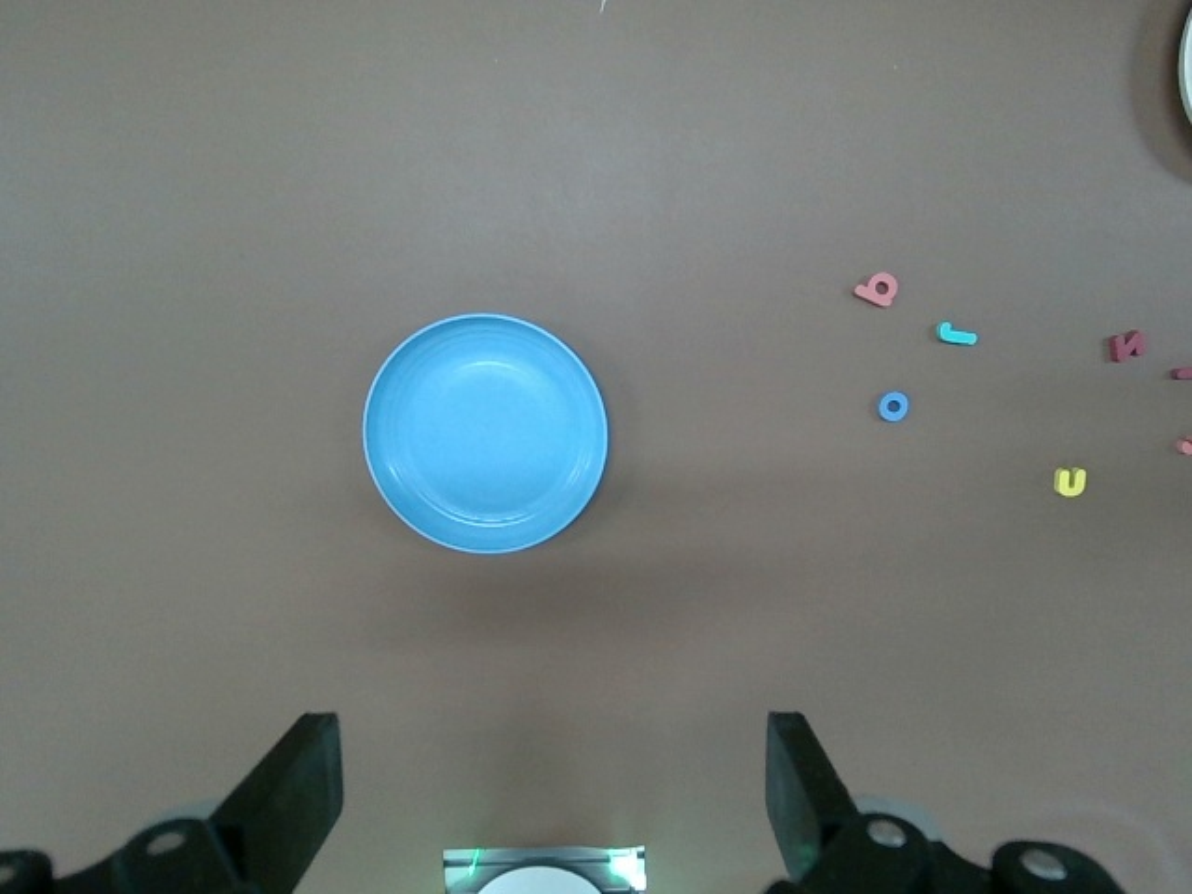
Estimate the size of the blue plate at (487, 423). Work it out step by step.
True size ≈ 19.7 cm
Opposite edges: (364, 433), (606, 433)
Size in the image = 606 - 364 = 242 px
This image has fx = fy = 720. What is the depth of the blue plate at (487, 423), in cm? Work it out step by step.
Distance = focal length * true size / size in the image = 720 * 19.7 / 242 = 58.6 cm
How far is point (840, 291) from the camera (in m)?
0.593
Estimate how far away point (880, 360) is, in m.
0.605
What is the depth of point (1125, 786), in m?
0.694
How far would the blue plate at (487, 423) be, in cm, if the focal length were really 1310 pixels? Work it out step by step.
Distance = focal length * true size / size in the image = 1310 * 19.7 / 242 = 106.6 cm
